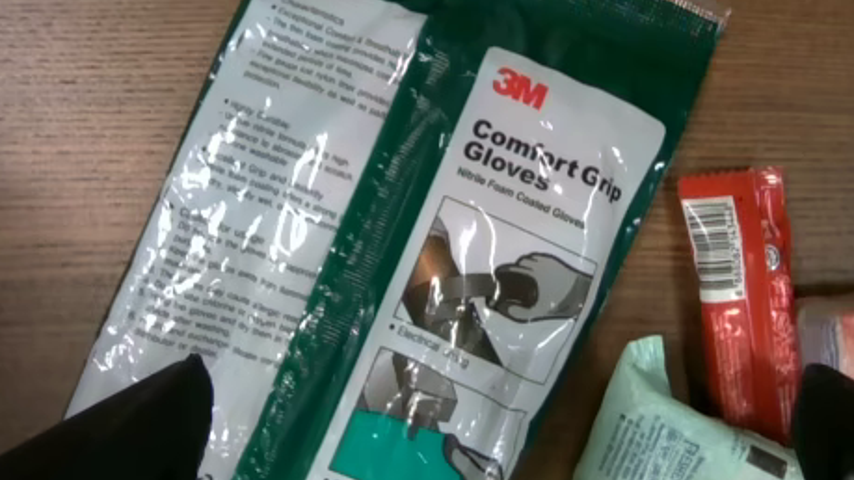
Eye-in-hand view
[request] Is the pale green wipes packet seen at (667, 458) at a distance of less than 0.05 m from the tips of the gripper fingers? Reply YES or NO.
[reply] NO
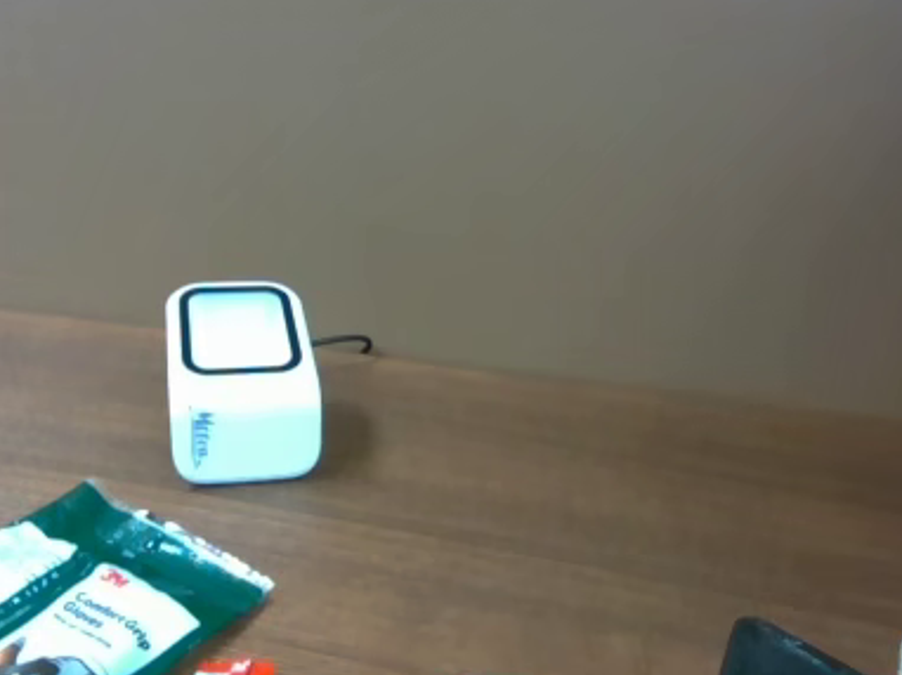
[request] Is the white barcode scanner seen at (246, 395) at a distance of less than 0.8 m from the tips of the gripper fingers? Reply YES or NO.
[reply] YES
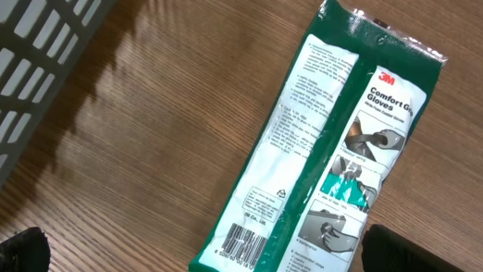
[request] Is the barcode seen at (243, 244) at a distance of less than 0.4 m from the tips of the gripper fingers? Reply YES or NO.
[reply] YES
